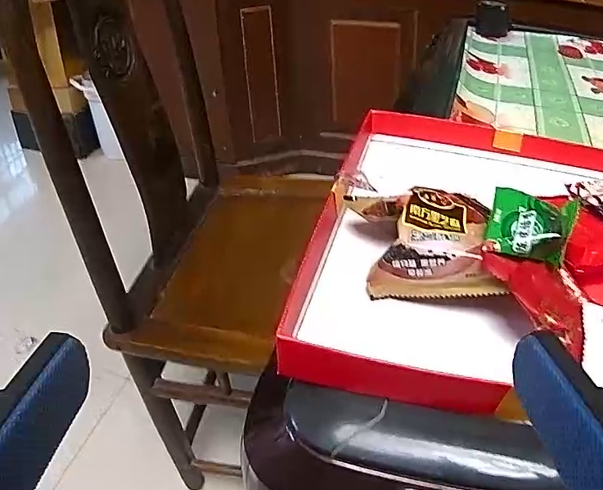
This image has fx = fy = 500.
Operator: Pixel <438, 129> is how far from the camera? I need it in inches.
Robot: I'd estimate 16.2in.
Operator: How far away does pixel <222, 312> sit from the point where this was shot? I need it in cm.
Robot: It's roughly 66.9cm from the lens.
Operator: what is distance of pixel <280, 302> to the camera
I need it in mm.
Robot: Around 685mm.
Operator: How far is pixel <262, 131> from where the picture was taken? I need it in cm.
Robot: 173.6cm from the camera.
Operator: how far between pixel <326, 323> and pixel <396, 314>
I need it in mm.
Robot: roughly 39mm
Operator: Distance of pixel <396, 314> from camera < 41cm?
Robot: yes
